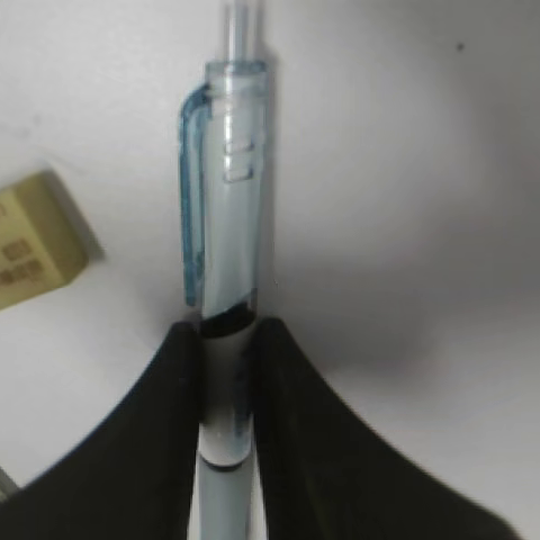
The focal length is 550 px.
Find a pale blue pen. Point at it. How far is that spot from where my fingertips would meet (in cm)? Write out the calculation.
Where the fingertips would meet: pixel (229, 364), depth ~ 12.1 cm
Pale blue pen: pixel (224, 124), depth ~ 9.4 cm
Ahead = object depth - fingertip depth = 9.4 - 12.1 = -2.7 cm
Right of the fingertips ~ -0.1 cm
Down from the fingertips ~ -4.7 cm
Straight-line distance = sqrt(ahead**2 + right**2 + down**2) = sqrt((-2.7)**2 + (-0.1)**2 + (-4.7)**2) = 5.4 cm
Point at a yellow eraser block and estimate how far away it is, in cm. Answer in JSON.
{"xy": [9, 248], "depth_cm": 10.0}
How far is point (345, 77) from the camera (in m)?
0.095
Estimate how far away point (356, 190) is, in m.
0.102
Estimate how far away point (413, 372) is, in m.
0.116
